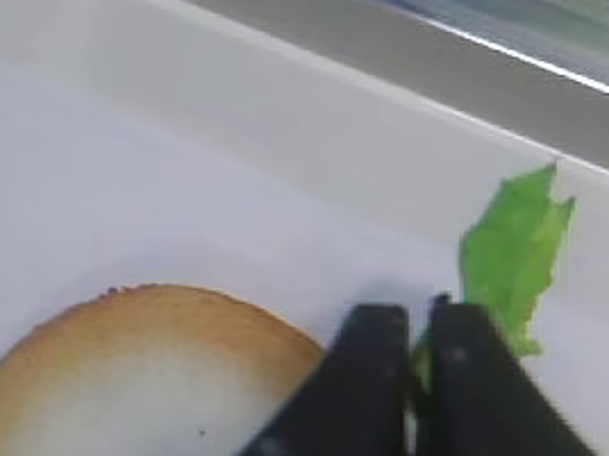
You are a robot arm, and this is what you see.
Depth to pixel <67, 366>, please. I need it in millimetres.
roughly 233 mm
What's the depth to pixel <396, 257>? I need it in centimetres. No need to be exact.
roughly 25 cm
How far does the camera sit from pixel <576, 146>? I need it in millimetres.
roughly 246 mm
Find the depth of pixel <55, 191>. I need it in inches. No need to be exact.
roughly 11 in
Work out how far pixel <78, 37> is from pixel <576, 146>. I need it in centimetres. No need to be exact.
roughly 12 cm
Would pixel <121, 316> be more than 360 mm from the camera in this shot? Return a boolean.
false
